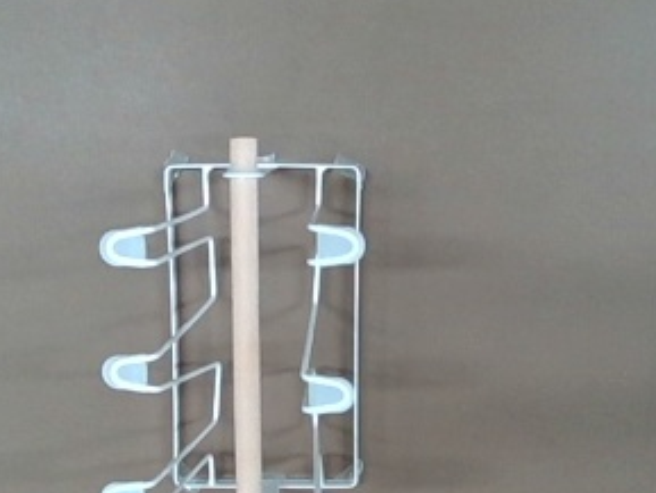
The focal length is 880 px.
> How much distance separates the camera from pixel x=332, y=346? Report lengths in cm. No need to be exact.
Around 62cm
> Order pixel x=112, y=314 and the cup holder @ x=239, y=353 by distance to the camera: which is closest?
The cup holder @ x=239, y=353
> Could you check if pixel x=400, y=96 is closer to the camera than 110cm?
Yes
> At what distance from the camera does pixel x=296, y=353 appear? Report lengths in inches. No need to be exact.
Around 24in
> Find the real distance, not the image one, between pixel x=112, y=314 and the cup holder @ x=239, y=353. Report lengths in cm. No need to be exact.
Around 21cm
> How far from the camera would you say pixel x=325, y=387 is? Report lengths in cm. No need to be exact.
Around 46cm
